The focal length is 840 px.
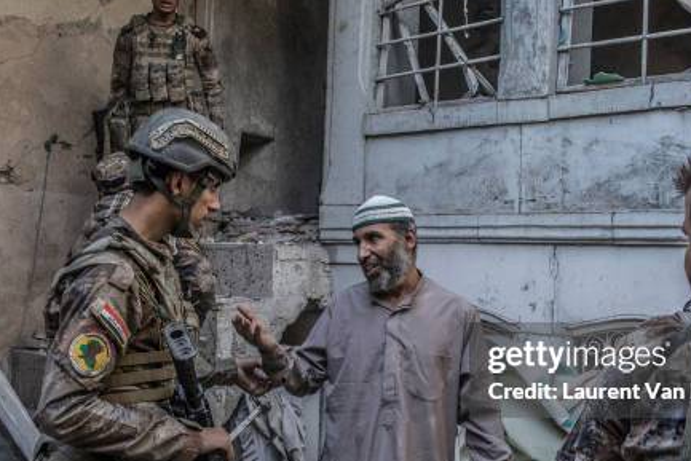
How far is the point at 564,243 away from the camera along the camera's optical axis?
17.7 feet

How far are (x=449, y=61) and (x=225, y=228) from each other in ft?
9.53

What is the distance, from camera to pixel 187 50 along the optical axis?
22.4 ft

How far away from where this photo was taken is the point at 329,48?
23.5 ft

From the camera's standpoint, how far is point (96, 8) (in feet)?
24.1

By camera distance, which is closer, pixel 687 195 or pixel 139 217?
pixel 687 195

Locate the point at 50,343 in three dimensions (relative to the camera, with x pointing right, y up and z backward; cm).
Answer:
(-90, -35, -261)

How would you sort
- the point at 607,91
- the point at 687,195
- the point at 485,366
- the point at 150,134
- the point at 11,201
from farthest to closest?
the point at 11,201 > the point at 607,91 > the point at 485,366 > the point at 150,134 > the point at 687,195

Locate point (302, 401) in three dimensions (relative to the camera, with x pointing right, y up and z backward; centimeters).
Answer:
(-33, -131, -644)

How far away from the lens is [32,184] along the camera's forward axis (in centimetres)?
701

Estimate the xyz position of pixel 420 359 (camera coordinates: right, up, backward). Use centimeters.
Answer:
(32, -56, -359)

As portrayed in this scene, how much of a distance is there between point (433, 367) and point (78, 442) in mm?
1621

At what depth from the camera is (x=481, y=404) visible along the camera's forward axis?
3638mm

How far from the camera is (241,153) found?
8453 mm

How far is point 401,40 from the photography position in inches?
263

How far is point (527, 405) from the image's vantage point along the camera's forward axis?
5.23 meters

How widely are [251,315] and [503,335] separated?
2.97m

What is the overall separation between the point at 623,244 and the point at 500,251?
0.93m

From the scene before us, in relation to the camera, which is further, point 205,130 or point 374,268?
point 374,268

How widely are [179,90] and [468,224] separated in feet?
8.30

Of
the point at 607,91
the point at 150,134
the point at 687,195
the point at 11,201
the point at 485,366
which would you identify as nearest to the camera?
the point at 687,195

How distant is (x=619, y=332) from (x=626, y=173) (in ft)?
3.25
